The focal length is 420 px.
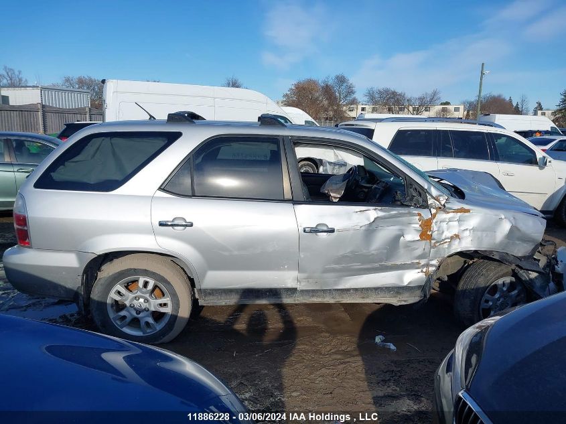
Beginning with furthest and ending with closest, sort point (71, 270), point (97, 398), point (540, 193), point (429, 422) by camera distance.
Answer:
point (540, 193)
point (71, 270)
point (429, 422)
point (97, 398)

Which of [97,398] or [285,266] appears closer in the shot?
[97,398]

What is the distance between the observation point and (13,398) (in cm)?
148

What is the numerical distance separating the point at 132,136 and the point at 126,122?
0.24 meters

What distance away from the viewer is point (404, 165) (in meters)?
3.57

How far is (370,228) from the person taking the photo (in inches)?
136

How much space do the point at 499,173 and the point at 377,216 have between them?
494cm

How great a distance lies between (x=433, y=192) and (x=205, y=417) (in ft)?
8.63

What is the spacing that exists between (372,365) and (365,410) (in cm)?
58

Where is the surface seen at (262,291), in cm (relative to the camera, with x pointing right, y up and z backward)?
(-17, -66, -349)

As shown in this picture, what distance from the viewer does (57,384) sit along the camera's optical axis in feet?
5.28

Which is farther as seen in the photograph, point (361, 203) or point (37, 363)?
point (361, 203)

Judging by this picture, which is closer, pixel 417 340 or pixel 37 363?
pixel 37 363

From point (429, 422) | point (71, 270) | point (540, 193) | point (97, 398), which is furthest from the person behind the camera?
point (540, 193)

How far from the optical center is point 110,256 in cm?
342

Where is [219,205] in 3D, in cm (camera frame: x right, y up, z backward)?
(-50, 5, -332)

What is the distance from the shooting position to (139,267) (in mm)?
3340

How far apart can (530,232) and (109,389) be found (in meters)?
3.50

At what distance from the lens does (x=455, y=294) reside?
12.5 feet

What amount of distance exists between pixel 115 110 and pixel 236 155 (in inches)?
395

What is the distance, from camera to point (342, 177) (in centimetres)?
445

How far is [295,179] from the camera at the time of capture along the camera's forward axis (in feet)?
11.4

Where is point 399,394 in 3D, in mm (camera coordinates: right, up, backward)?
(829, -1301, -2986)
